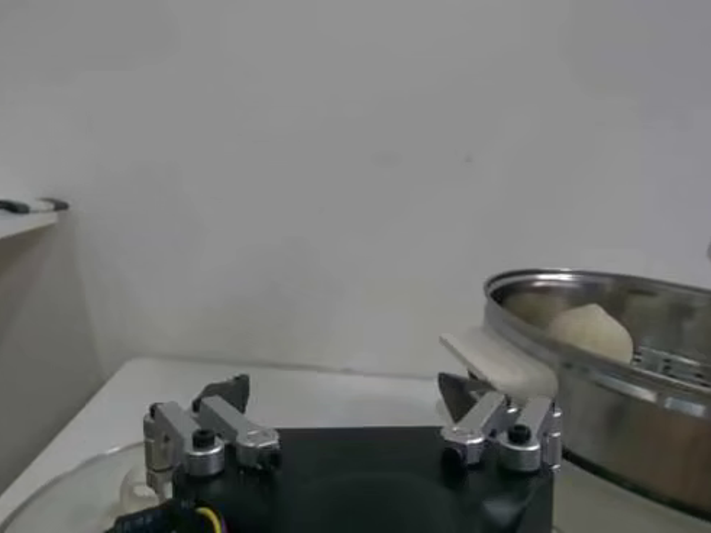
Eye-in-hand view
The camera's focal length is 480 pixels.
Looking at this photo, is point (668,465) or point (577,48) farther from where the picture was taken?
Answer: Point (577,48) is deeper.
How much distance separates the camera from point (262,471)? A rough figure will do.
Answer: It's roughly 0.15 m from the lens.
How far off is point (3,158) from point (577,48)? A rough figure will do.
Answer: 0.77 m or so.
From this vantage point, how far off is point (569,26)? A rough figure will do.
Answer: 0.61 m from the camera.
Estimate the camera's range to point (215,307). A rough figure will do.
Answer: Around 0.68 m.
